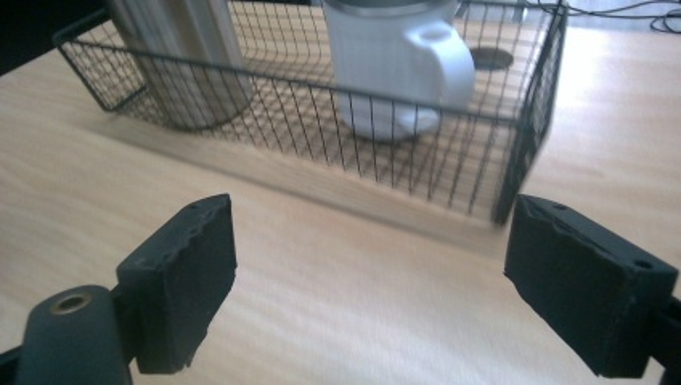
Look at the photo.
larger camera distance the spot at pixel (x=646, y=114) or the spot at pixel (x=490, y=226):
spot at pixel (x=646, y=114)
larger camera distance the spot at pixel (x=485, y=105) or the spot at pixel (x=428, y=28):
spot at pixel (x=485, y=105)
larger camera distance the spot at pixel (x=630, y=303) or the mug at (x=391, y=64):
mug at (x=391, y=64)
